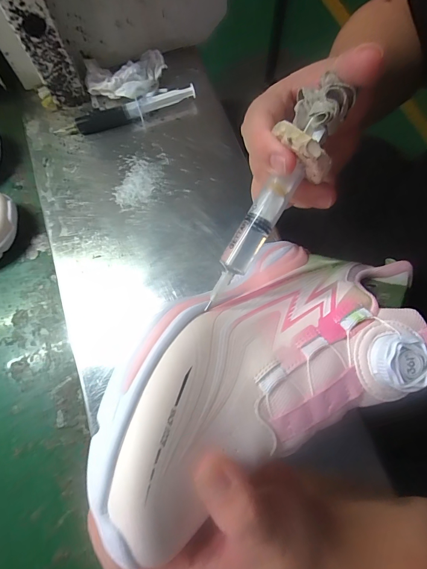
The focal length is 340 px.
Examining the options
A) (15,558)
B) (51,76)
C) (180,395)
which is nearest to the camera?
(180,395)

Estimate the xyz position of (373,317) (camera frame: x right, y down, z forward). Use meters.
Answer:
(0.092, 0.019, 0.195)

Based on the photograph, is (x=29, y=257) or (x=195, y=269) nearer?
(x=195, y=269)

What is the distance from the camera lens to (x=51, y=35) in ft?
1.12

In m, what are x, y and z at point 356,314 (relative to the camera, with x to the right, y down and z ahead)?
(0.083, 0.018, 0.197)

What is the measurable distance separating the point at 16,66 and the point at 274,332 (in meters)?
0.43

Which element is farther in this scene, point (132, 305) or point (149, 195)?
point (149, 195)

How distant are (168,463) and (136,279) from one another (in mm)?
230

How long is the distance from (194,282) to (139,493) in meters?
0.23

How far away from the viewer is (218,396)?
16.5 cm

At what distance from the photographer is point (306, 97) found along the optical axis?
184mm

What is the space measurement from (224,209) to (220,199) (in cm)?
1.3

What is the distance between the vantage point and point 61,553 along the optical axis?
305 millimetres

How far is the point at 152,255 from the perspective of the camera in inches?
14.17

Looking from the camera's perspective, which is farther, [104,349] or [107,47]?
[107,47]

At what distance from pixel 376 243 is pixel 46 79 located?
43.0 centimetres

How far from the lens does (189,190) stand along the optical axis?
38.1cm

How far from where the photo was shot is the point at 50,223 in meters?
0.38

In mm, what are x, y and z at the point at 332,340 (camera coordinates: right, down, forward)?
(66, 31, 189)

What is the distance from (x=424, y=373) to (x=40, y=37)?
436mm

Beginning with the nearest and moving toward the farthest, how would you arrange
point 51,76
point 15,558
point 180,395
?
point 180,395, point 15,558, point 51,76

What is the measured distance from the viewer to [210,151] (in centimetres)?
39.3

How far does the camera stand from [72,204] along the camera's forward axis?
378 millimetres
